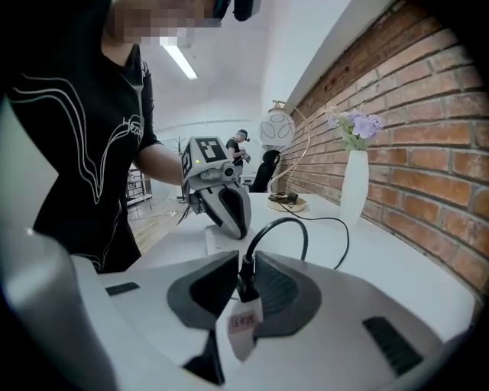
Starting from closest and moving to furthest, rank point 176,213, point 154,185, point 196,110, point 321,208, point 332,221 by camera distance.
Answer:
1. point 332,221
2. point 321,208
3. point 176,213
4. point 196,110
5. point 154,185

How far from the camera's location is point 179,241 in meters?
0.208

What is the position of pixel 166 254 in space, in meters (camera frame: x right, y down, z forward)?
(-0.143, 0.107, 0.169)

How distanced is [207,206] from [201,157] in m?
0.081

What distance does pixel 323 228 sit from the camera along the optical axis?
264 millimetres

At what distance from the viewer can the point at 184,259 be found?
16.2cm

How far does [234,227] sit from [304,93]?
93.9cm

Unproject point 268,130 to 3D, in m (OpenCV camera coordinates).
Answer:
(0.072, -0.208, 0.342)

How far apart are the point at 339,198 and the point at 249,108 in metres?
3.077

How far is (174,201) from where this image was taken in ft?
9.909

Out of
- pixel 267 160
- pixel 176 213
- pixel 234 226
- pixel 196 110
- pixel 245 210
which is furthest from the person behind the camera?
pixel 196 110

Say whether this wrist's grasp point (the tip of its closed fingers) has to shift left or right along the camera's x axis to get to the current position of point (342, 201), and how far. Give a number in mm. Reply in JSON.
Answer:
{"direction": "right", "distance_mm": 295}

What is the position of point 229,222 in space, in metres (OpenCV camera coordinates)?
(-0.026, 0.044, 0.175)

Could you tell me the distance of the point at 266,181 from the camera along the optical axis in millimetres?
1401

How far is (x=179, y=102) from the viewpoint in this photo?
2.481m

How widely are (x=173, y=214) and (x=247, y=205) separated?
8.531 ft

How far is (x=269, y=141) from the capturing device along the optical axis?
14.44 inches

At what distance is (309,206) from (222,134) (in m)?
2.960

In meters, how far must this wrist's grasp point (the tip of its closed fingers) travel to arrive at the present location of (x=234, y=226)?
0.069

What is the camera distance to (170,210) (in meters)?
2.440

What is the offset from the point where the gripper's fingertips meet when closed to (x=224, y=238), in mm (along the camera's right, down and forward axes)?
(-28, 20, 74)

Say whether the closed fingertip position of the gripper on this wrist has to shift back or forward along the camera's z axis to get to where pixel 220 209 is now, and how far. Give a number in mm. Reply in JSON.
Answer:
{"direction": "forward", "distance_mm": 75}

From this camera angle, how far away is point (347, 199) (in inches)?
10.37

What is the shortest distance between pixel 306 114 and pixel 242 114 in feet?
7.992

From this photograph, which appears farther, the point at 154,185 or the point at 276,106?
the point at 154,185

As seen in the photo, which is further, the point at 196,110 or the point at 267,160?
the point at 196,110

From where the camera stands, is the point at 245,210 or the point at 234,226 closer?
the point at 234,226
